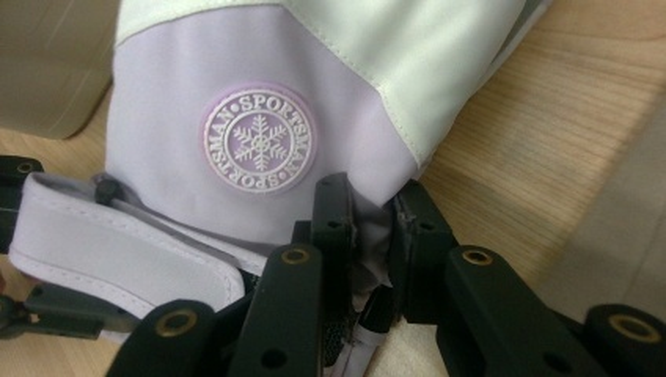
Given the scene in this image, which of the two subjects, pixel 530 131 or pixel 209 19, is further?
pixel 530 131

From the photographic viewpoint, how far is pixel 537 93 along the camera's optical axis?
0.12 meters

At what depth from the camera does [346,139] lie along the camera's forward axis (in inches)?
3.65

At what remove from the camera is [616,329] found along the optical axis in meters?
0.05

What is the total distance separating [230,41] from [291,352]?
6.9 centimetres

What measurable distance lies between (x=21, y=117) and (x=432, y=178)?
0.757ft

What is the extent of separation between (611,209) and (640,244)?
1.2 cm

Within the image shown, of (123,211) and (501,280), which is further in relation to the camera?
(123,211)

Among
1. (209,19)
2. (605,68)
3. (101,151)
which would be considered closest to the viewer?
(209,19)

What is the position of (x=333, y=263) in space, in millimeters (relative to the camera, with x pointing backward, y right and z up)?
(-76, 0, -17)

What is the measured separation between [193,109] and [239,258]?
0.138ft

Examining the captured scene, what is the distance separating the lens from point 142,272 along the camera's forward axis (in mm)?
96

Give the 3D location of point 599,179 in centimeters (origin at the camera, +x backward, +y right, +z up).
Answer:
(-10.5, 8.3, 0.3)

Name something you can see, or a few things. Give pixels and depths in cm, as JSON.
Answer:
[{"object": "round snowflake badge", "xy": [259, 142], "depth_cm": 8.9}]

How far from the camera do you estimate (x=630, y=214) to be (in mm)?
100

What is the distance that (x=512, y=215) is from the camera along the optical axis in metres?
0.11

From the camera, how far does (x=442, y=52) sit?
0.08m

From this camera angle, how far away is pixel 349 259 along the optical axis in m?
0.08
